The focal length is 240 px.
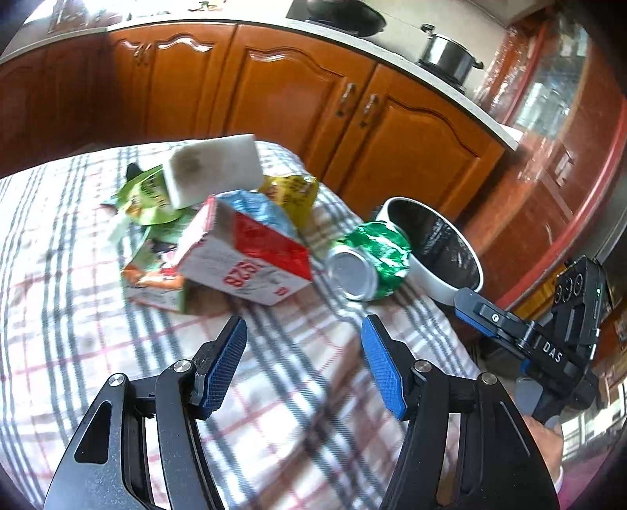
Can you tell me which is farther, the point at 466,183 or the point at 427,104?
the point at 466,183

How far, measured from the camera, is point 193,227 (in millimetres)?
137

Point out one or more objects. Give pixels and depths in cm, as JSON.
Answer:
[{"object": "red-and-white carton", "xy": [251, 263], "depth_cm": 14.4}, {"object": "plaid-clothed tabletop", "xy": [321, 392], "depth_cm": 14.0}]

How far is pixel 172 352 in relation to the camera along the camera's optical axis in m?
0.134

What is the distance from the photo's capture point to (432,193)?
0.655 meters

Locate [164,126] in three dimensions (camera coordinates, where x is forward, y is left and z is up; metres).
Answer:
(0.771, 0.565, 0.541)

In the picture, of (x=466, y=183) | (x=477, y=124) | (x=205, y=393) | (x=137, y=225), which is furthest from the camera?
(x=466, y=183)

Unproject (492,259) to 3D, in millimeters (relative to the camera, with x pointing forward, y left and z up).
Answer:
(562, -574, -6)

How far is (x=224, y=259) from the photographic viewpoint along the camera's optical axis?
138 millimetres

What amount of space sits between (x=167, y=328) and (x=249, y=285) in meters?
0.066

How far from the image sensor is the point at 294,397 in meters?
0.139

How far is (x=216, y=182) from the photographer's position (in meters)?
0.176

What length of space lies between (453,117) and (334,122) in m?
0.352

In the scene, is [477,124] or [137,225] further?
[477,124]

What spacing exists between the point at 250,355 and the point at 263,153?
29.7 cm

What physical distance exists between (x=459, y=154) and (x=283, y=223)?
651 mm

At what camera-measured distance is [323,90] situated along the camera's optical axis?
567 millimetres

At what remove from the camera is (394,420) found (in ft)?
0.487
